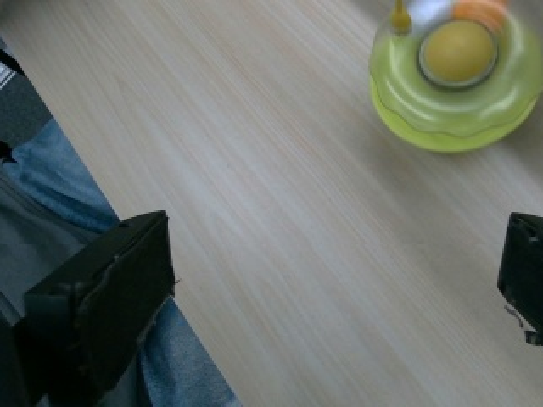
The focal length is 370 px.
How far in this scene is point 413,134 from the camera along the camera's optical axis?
0.613 ft

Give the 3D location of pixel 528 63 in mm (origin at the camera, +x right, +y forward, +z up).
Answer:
(121, 163, 66)

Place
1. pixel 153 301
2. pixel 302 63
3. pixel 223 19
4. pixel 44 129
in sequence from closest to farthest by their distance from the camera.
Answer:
1. pixel 153 301
2. pixel 302 63
3. pixel 223 19
4. pixel 44 129

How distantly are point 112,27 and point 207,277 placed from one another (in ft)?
0.75

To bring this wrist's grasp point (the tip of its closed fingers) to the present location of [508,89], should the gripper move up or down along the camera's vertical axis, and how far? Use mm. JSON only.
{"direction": "up", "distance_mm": 61}

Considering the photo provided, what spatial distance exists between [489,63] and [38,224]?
356 mm

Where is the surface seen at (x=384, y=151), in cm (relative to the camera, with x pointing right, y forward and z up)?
(7.3, 23.4, 3.4)

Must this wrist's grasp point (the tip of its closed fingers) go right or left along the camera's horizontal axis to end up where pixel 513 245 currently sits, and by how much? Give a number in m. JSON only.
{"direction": "right", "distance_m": 0.040}

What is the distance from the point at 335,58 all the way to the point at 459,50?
10.0 centimetres

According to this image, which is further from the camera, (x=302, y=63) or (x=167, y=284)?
(x=302, y=63)

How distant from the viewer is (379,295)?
0.23 m

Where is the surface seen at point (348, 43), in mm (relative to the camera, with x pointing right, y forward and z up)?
(53, 250, 111)

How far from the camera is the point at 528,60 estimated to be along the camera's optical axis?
16.3 cm

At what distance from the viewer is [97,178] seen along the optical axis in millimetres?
312

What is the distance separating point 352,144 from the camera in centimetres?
24.2

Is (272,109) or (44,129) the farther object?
(44,129)

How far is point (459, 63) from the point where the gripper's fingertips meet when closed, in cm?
11.6

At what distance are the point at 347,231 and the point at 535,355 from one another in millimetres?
127

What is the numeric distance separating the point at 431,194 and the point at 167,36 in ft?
0.78

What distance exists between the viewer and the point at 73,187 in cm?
35.0

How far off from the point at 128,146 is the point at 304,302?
0.19 m

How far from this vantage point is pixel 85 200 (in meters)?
0.35

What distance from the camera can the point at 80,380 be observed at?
0.07 m

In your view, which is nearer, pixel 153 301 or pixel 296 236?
pixel 153 301

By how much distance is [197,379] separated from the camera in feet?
0.95

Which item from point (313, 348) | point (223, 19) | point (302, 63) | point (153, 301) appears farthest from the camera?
point (223, 19)

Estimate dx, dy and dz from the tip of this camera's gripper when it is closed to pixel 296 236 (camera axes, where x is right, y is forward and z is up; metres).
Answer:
(-0.001, 0.138, -0.016)
